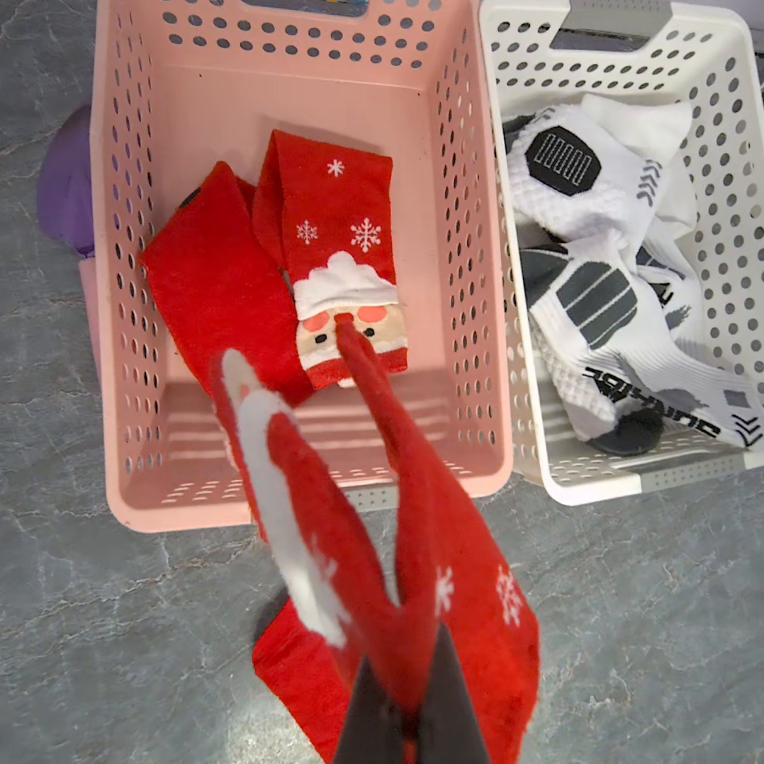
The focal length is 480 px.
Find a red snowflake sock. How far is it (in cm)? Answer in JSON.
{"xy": [320, 207], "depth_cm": 32.1}
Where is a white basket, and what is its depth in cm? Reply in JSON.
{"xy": [694, 62], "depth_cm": 36.3}
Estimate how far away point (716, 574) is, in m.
0.392
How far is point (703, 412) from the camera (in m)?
0.315
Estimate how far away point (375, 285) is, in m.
0.339
